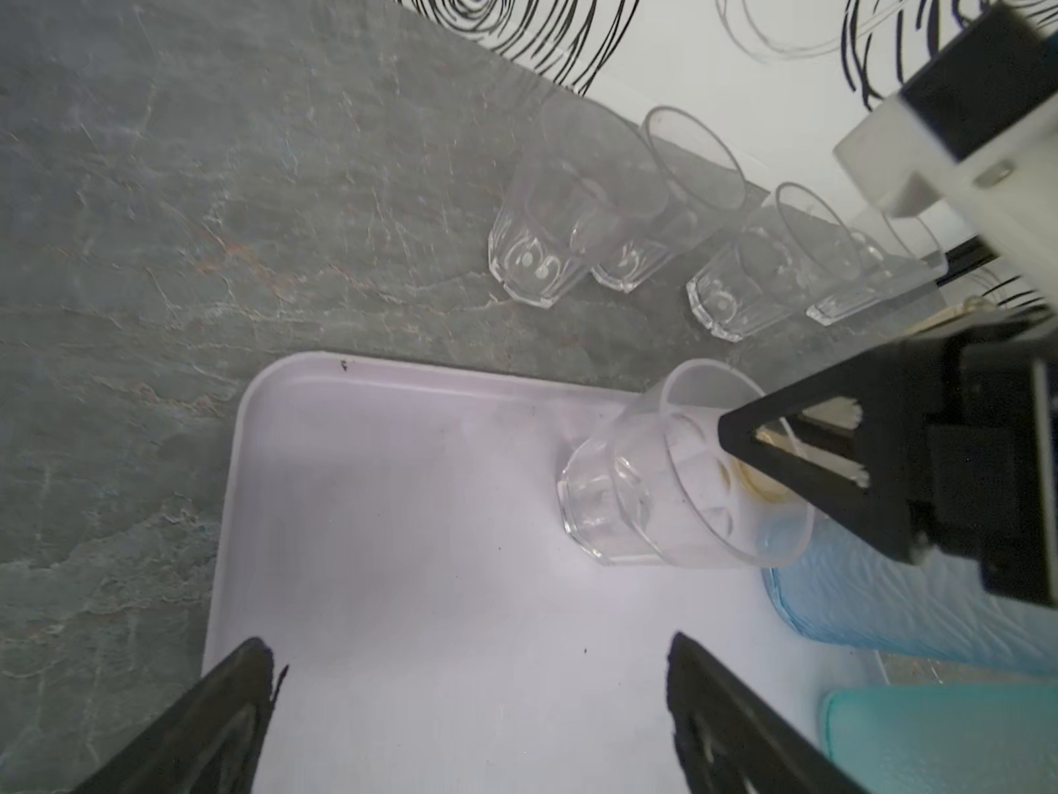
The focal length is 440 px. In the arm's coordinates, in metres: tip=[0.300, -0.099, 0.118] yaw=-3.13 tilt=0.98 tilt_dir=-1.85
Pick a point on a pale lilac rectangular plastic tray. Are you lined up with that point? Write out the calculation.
Pale lilac rectangular plastic tray: pixel (473, 654)
Where the gripper would land if lowered straight down: (363, 650)
Error right in the image ≈ 0.050 m
Error up in the image ≈ -0.003 m
Image right, in the arm's axes = (cos(yaw), sin(yaw)) = (cos(-3.13), sin(-3.13)) = (-1.000, -0.012)
Image up, in the arm's axes = (-sin(yaw), cos(yaw)) = (0.012, -1.000)
Move = error right * image right + error up * image up = 0.050 * (-1.000, -0.012) + (-0.003) * (0.012, -1.000) = (-0.050, 0.002) m
New position = tip + move = (0.300, -0.099) + (-0.050, 0.002) = (0.250, -0.097) m
Length of the move = sqrt((-0.050)^2 + 0.002^2) = 0.050 m
Lined up (within 0.02 m)? 0.050 >= 0.02, so no
